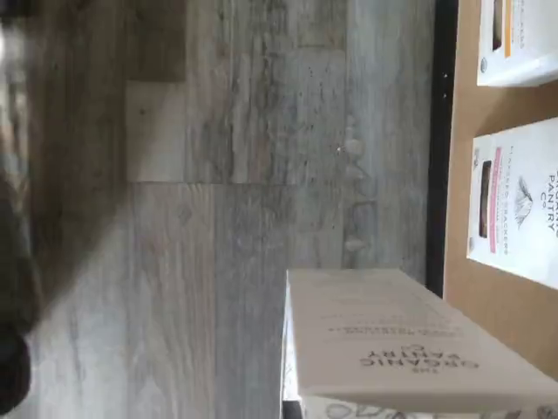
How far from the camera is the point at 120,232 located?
575mm

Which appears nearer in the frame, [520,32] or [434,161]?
[520,32]

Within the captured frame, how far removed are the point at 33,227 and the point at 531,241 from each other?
1.602ft

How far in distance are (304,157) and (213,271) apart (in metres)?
0.162

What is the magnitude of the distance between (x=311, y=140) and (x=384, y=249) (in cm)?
14.7

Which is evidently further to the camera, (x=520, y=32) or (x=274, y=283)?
(x=274, y=283)

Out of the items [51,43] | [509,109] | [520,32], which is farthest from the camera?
[51,43]

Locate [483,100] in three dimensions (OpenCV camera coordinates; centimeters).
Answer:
(19.3, -11.6, 51.8)

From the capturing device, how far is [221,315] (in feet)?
1.928

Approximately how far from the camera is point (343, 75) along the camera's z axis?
579 millimetres

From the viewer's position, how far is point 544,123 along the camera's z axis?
38.4 cm

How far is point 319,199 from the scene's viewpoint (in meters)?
0.586

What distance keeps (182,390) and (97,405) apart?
0.312 feet

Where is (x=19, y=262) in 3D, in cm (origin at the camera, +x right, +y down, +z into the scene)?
(-28.8, 4.7, 57.2)

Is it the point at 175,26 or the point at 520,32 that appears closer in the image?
the point at 520,32

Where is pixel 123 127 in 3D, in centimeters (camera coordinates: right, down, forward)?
(-17.6, -9.9, 56.8)

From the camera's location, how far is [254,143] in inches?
22.73

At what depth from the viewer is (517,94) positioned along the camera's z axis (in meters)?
0.518

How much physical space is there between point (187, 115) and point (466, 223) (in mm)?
313

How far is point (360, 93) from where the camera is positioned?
58.2 cm

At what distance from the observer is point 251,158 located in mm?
578

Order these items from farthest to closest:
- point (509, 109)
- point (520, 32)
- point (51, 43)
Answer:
point (51, 43) > point (509, 109) > point (520, 32)

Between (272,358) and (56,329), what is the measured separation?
0.239 meters
